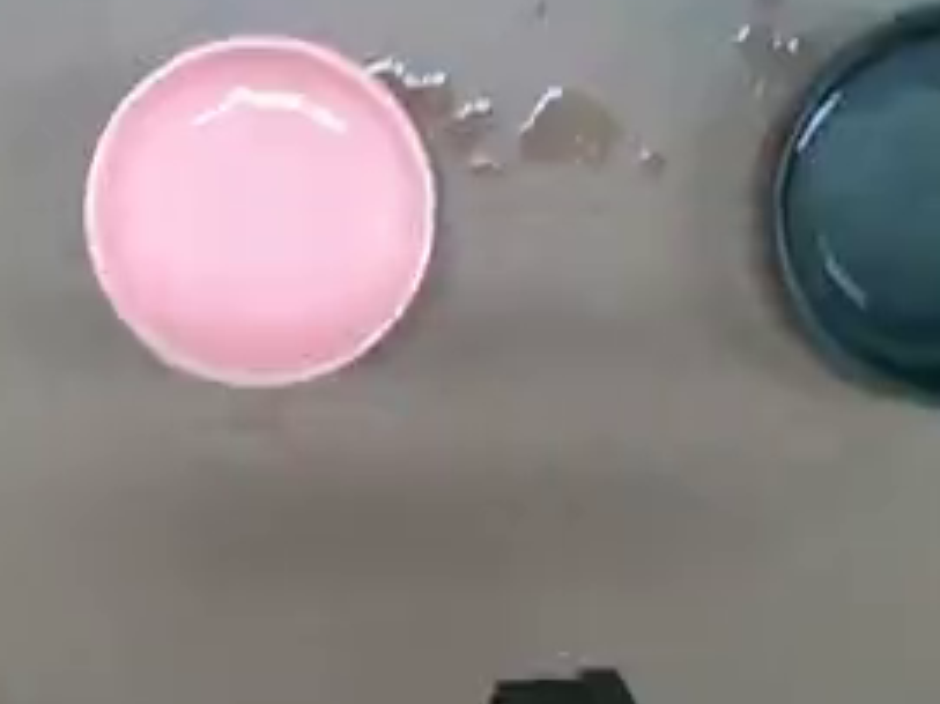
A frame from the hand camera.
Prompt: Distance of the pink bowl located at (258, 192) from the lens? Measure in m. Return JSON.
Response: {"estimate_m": 0.554}

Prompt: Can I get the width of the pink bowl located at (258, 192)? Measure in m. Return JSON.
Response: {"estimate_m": 0.138}

